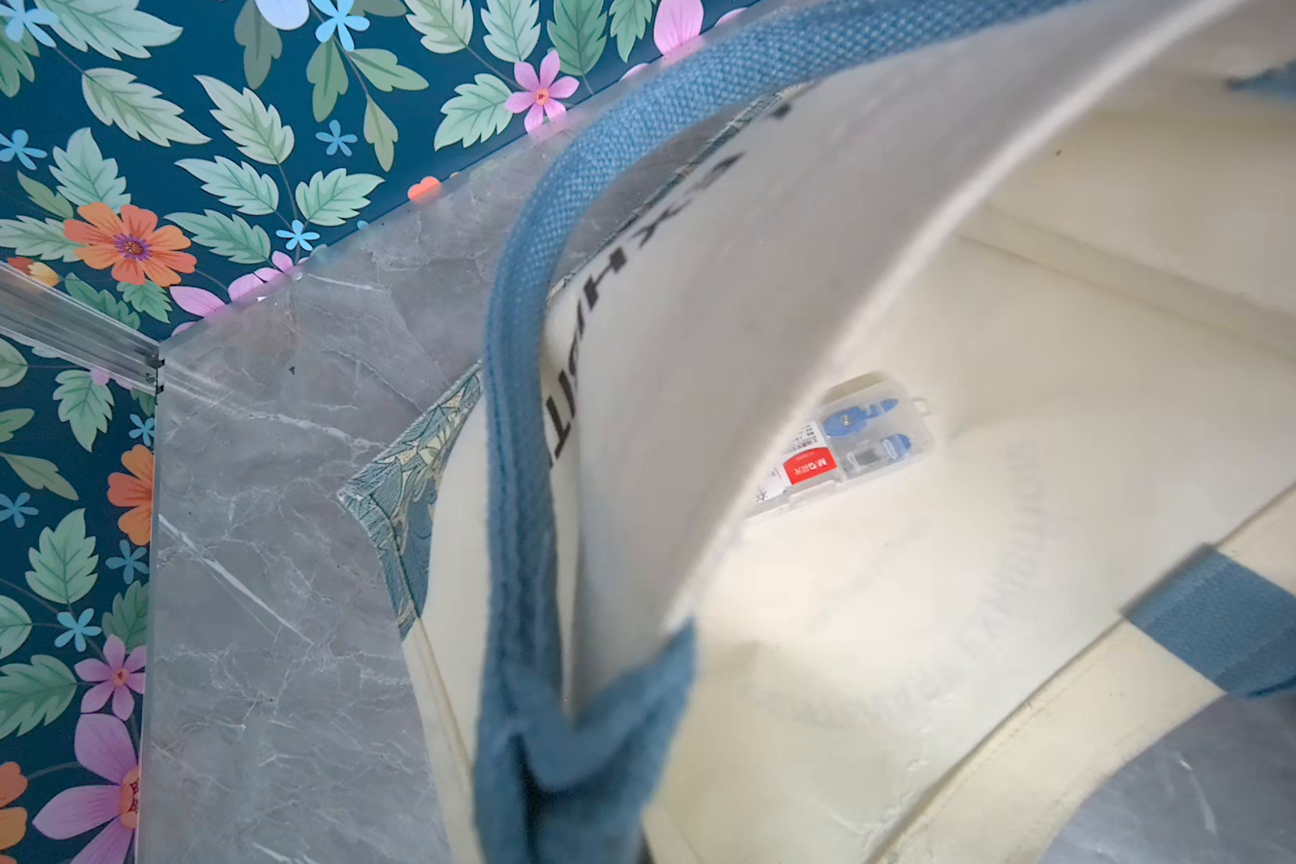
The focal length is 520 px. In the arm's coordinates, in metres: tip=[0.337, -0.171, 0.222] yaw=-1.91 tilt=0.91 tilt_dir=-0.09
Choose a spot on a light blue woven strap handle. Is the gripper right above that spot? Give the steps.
Light blue woven strap handle: at (563, 780)
Going straight down, the gripper lands at: (701, 694)
Gap right in the picture ≈ 0.004 m
Gap up in the picture ≈ -0.003 m
Picture right, in the arm's axes = (cos(yaw), sin(yaw)) = (cos(-1.91), sin(-1.91)) = (-0.333, -0.943)
Picture up, in the arm's axes = (-sin(yaw), cos(yaw)) = (0.943, -0.333)
Move = gap right × picture right + gap up × picture up = 0.004 × (-0.333, -0.943) + (-0.003) × (0.943, -0.333) = (-0.004, -0.003) m
New position = tip + move = (0.337, -0.171) + (-0.004, -0.003) = (0.333, -0.174) m
Distance to move = √((-0.004)² + (-0.003)²) = 0.005 m
Lined up (within 0.02 m)? 0.005 < 0.02, so yes
